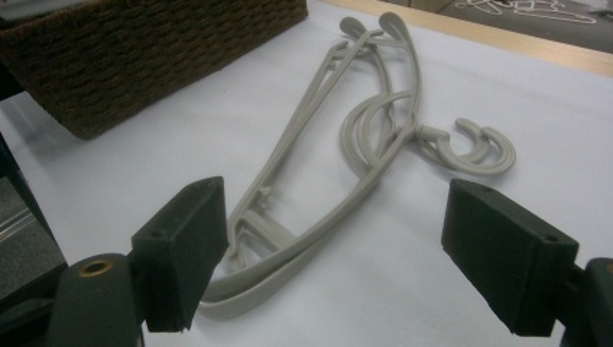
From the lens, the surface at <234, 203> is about 27.6 cm away.
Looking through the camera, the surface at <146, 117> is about 37.2 cm away.
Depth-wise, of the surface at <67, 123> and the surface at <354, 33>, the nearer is the surface at <67, 123>.
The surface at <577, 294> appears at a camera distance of 6.4 cm.
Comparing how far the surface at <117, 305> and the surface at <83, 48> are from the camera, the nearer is the surface at <117, 305>.
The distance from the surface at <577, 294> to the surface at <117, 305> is 8.8 cm.
